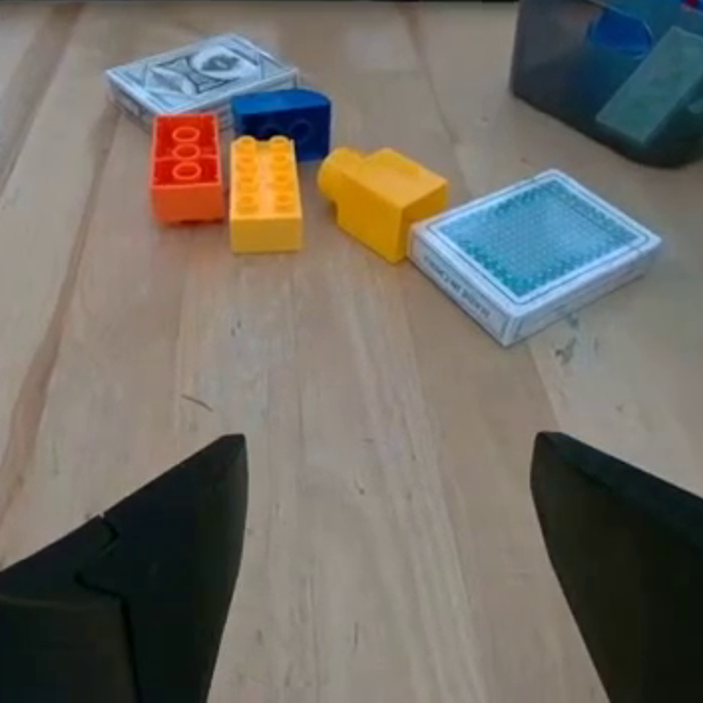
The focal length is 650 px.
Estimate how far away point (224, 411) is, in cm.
23.5
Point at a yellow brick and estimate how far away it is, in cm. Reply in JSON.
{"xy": [381, 198], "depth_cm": 27.7}
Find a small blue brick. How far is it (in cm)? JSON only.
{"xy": [281, 118], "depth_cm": 32.5}
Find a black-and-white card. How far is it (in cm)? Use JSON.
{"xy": [202, 74], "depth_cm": 36.5}
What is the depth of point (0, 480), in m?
0.21
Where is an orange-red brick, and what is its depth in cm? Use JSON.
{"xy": [184, 164], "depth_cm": 30.3}
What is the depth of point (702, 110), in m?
0.33
